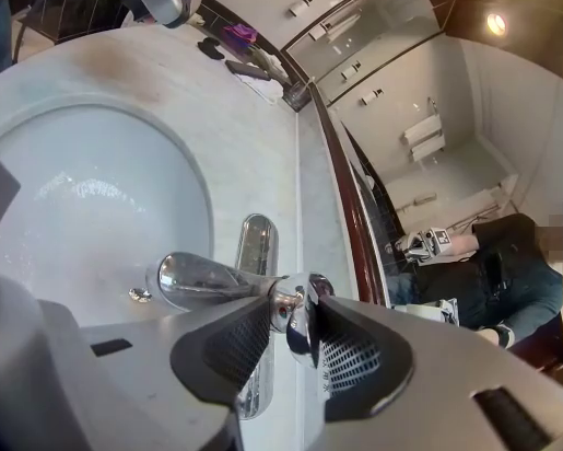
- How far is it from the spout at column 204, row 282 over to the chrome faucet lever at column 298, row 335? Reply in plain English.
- My estimate is 6.5 cm.
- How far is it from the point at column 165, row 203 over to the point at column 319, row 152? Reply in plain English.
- My estimate is 35.1 cm.
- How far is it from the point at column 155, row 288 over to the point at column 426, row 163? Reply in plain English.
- My estimate is 196.8 cm.
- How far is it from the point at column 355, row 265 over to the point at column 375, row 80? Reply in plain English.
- My estimate is 129.6 cm.
